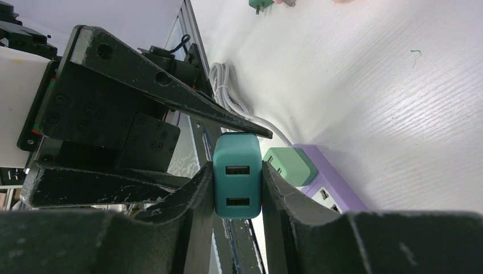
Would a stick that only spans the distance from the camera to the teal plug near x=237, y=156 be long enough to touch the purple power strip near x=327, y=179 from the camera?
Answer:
no
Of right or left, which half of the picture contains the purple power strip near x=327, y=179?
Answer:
right
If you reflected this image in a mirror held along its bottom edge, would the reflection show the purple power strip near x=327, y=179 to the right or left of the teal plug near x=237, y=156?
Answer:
right
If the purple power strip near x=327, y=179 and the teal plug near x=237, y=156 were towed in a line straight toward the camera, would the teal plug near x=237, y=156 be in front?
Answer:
yes
